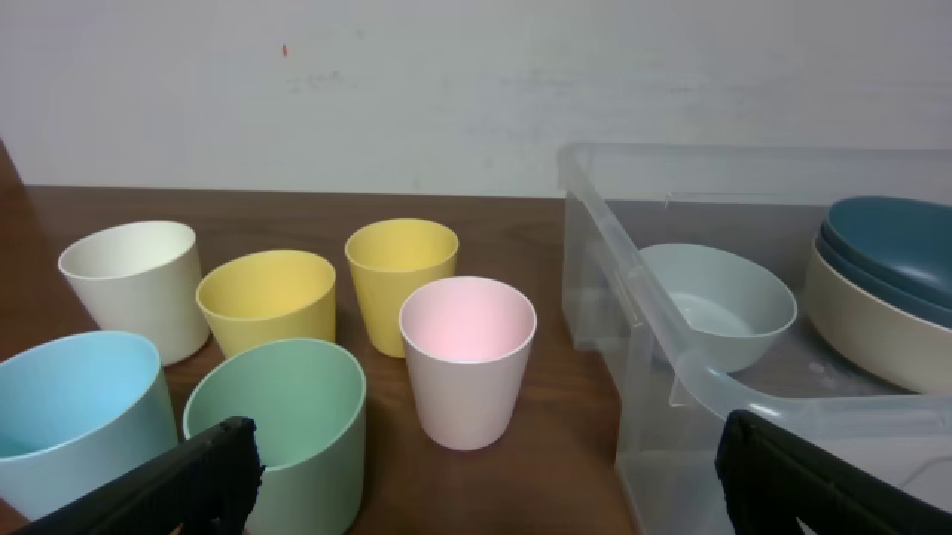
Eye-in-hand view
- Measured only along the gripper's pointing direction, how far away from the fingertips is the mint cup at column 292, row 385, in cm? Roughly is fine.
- It's 13 cm.
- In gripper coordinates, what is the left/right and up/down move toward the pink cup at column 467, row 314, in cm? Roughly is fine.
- The sideways and vertical offset from the gripper's axis to the pink cup at column 467, row 314 is 1 cm left and 9 cm down.
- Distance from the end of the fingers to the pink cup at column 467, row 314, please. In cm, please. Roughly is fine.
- I'd put it at 21 cm.
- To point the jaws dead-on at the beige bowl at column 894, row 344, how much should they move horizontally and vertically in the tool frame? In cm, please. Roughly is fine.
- The sideways and vertical offset from the gripper's axis to the beige bowl at column 894, row 344 is 27 cm right and 11 cm down.
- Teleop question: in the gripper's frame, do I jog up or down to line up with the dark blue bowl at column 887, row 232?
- In the tool frame, pointing straight at the dark blue bowl at column 887, row 232 requires the gripper to move down.
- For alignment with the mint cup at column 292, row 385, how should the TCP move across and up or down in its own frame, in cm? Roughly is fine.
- To line the gripper up with the mint cup at column 292, row 385 in its own frame, it should move 10 cm left and 9 cm down.
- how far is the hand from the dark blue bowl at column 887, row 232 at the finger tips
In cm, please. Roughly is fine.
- About 37 cm from the dark blue bowl at column 887, row 232.
